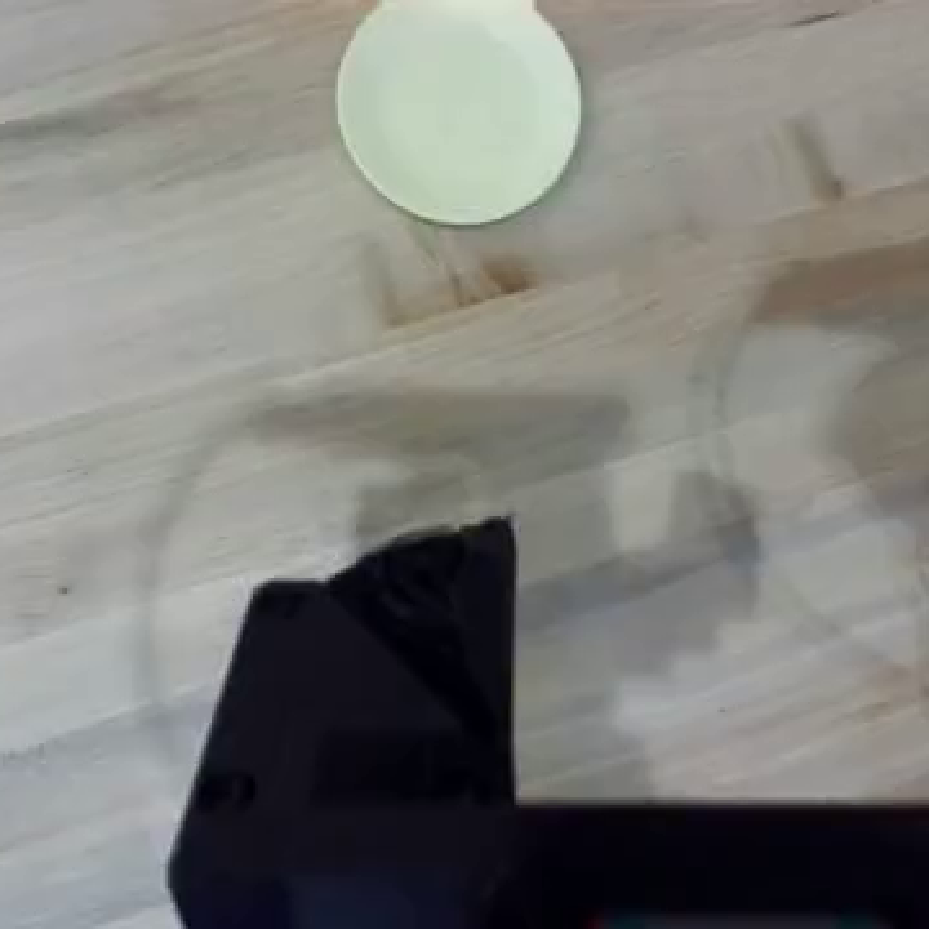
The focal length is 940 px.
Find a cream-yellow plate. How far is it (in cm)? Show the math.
Pixel: (460, 107)
Opposite edges: (339, 112), (581, 112)
Span in the image = 581 - 339 = 242 px
True span ≈ 11.4 cm
Distance = focal length · true span / span in the image = 940 · 11.4 / 242 = 44.3 cm
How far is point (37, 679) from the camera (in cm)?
43.3
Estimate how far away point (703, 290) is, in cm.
46.3
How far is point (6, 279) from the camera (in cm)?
43.0
